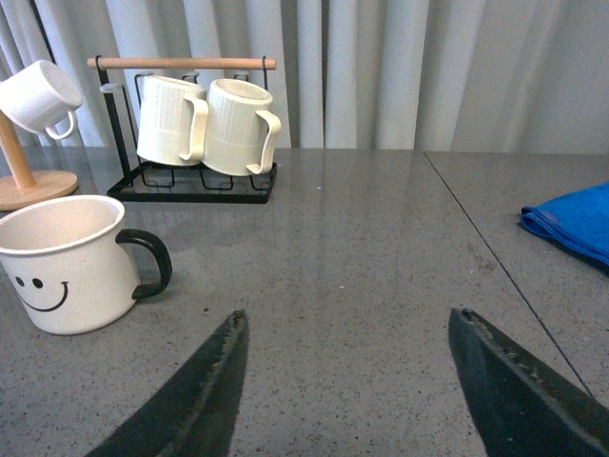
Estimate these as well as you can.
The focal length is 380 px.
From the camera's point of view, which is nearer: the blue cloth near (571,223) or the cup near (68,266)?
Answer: the cup
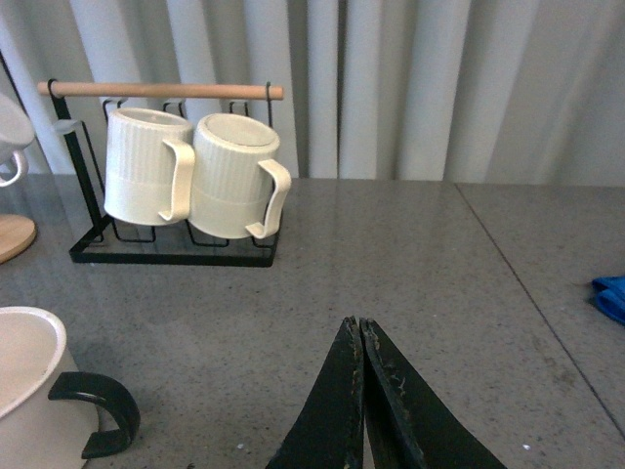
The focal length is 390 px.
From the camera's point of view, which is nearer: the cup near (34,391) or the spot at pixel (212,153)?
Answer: the cup near (34,391)
